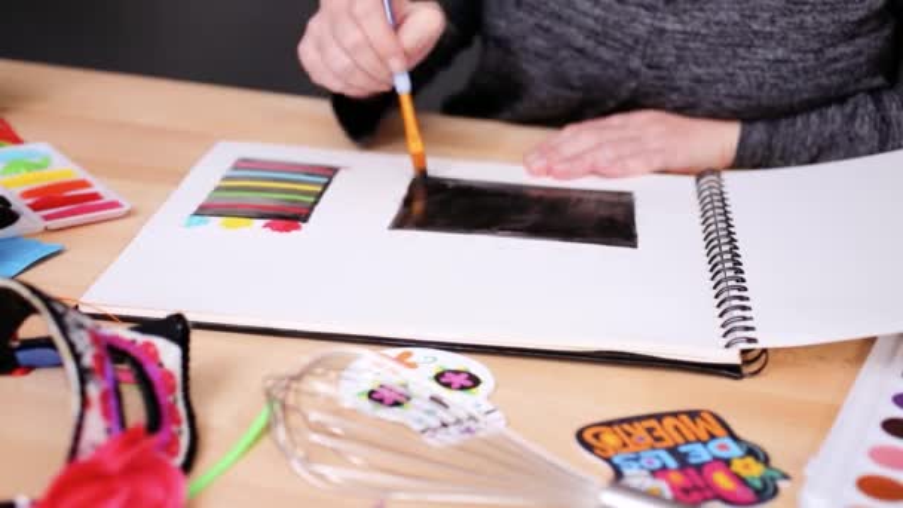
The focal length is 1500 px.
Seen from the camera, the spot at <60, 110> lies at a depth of 113.6 centimetres.
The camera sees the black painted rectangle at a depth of 97.3 centimetres.
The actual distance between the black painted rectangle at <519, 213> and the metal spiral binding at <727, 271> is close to 14.6 centimetres.
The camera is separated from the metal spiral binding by 90.1 centimetres.
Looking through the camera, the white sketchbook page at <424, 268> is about 90.7 centimetres away.
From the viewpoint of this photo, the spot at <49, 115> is 112.8 centimetres away.
